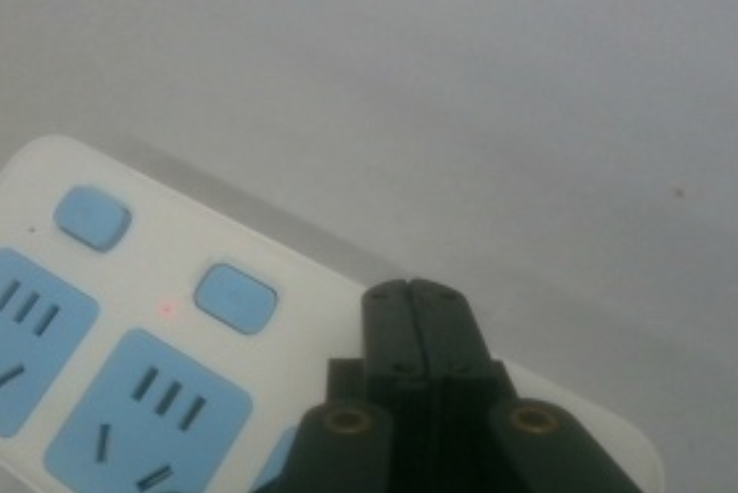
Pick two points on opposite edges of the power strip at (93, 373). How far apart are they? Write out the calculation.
Physical size ≈ 6.8 cm
Edges: (19, 472), (215, 214)
Apparent size = sqrt((215 - 19)^2 + (472 - 214)^2) = 324 px
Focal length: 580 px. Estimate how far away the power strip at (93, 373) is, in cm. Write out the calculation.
Depth = focal length * physical size / apparent size = 580 * 6.8 / 324 = 12.2 cm
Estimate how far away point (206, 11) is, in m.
0.19
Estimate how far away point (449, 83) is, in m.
0.17
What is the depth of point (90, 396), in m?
0.12
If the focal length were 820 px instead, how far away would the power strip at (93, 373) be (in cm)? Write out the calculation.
Depth = focal length * physical size / apparent size = 820 * 6.8 / 324 = 17.2 cm
